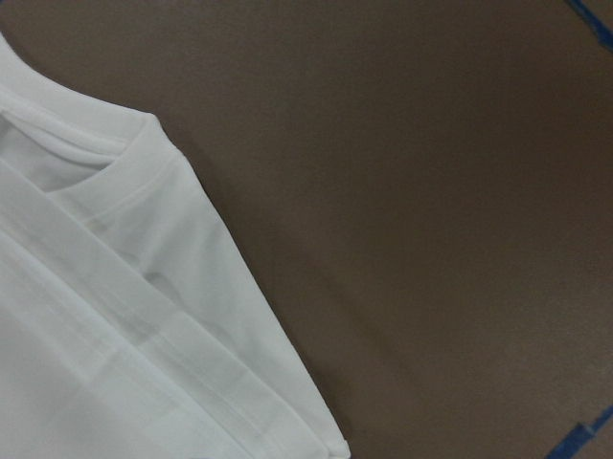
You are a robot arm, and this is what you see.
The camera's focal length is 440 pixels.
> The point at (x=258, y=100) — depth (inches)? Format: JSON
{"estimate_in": 9.6}
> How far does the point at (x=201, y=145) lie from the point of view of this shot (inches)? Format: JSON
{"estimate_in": 9.6}
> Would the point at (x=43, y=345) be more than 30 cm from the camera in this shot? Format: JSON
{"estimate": false}
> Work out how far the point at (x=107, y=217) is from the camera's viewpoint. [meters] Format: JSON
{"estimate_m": 0.239}
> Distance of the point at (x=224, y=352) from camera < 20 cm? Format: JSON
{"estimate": false}
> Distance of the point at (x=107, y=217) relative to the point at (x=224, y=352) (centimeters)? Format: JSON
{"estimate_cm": 9.6}
